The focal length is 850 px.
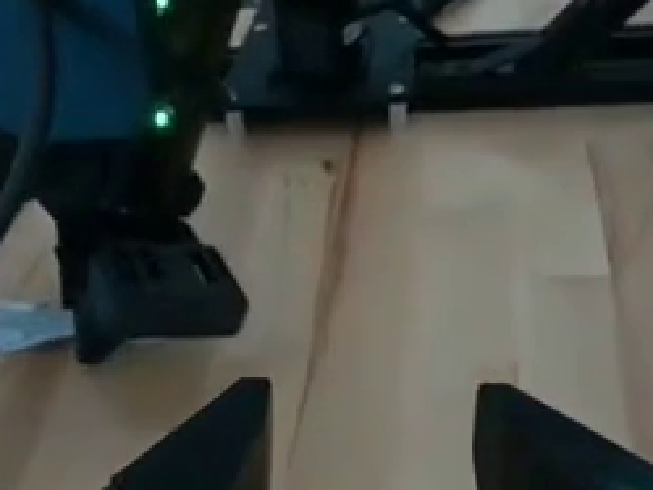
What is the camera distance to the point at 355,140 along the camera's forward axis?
1.788 feet

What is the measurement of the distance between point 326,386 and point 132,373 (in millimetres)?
94

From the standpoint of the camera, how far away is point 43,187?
1.110 ft

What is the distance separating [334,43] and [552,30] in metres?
0.138

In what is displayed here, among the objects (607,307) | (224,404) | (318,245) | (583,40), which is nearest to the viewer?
(224,404)

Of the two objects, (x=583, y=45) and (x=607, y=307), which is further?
(x=583, y=45)

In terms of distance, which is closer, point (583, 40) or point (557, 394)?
point (557, 394)

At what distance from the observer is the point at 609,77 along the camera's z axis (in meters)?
0.538

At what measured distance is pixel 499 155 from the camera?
0.512 m

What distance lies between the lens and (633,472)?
79mm

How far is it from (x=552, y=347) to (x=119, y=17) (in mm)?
234

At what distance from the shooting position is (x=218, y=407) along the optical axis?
9.3cm

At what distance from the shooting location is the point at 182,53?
300 millimetres

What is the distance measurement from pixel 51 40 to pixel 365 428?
196mm

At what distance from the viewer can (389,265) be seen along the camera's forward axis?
0.441 meters

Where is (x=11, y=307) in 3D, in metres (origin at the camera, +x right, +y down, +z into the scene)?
(-0.161, 0.032, 0.428)

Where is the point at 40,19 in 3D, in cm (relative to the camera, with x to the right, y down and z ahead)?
(-8.8, -6.9, 26.1)
